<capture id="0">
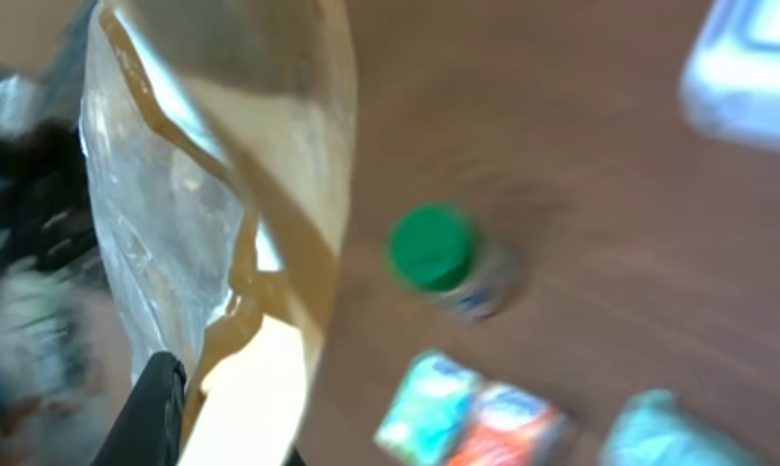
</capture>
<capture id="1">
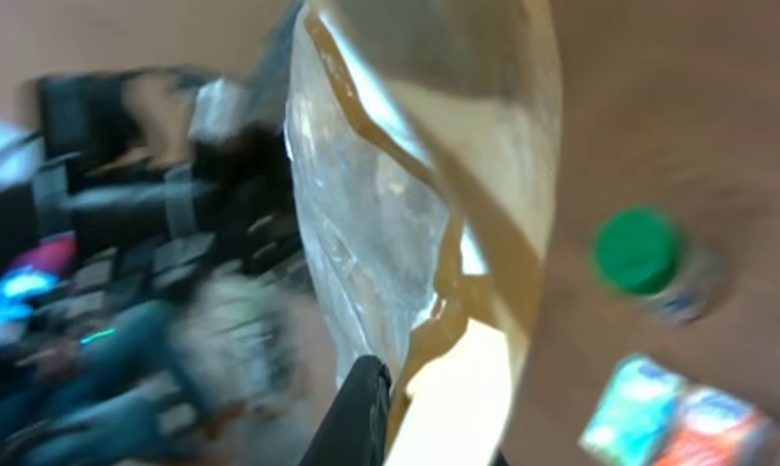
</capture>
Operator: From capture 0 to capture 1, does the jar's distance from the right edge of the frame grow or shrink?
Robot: Shrink
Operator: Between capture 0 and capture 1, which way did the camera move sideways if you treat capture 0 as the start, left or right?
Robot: Left
